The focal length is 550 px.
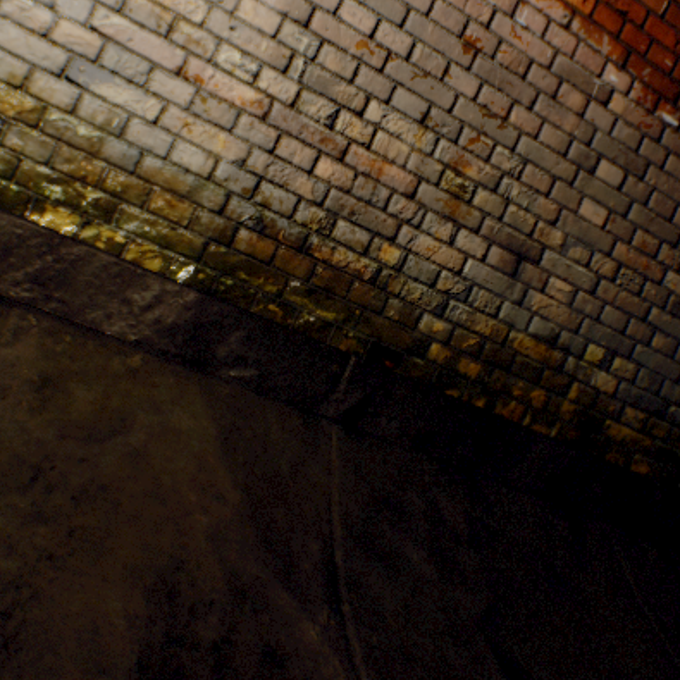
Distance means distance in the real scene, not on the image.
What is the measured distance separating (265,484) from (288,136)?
1.19m

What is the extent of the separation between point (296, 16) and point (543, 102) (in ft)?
3.43

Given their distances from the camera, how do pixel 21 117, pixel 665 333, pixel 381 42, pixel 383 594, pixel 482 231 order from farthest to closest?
pixel 665 333
pixel 482 231
pixel 381 42
pixel 21 117
pixel 383 594

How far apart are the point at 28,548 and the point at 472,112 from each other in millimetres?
1978

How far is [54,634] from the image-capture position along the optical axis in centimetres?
99

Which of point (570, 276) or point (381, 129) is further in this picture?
point (570, 276)

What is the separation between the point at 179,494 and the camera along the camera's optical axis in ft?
4.72

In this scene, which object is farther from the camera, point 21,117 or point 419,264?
point 419,264

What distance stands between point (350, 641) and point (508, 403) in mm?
1329

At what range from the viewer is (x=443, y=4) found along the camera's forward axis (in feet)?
6.56

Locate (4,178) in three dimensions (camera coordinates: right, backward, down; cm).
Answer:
(-107, -178, -52)

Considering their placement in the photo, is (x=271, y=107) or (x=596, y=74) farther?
(x=596, y=74)

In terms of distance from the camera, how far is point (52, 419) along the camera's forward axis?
144 cm

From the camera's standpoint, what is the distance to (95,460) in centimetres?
140

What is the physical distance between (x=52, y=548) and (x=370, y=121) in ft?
5.42

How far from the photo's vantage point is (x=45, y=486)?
1281mm

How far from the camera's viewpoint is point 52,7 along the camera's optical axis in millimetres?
1722

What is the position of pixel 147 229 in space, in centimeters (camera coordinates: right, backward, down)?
(-66, -190, -39)

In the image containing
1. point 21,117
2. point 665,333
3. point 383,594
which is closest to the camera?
point 383,594

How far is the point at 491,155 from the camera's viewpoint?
2.15 m

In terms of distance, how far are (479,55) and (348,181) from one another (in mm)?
737

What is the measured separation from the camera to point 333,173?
201 cm

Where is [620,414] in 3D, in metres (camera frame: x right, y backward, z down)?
(1.29, -2.49, 0.33)
